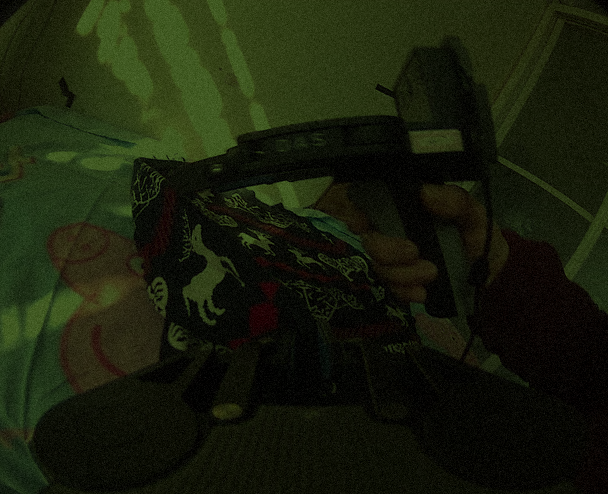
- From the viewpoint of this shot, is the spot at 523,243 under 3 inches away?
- No
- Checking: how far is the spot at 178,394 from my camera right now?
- 2.4 inches
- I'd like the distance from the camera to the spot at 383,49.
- 21.5 inches
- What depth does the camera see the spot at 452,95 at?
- 4.5 inches
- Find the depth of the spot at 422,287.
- 7.1 inches
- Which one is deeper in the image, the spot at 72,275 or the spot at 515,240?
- The spot at 515,240
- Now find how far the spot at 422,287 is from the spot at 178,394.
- 6.4 inches
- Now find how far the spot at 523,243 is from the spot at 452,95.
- 6.3 inches
